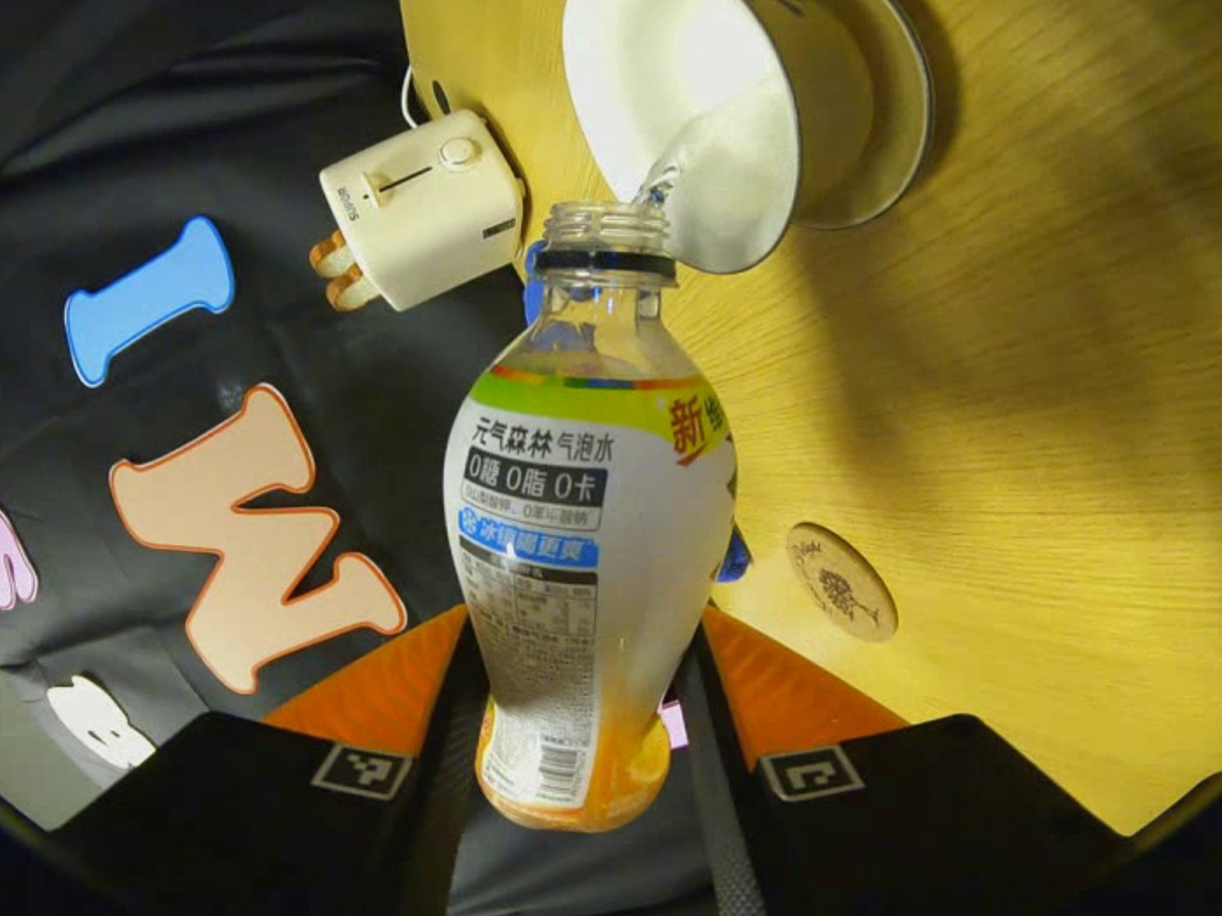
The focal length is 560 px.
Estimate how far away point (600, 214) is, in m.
0.098
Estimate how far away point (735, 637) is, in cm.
11.4
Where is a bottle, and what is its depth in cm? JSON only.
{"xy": [593, 453], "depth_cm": 8.5}
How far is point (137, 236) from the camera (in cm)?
58.3
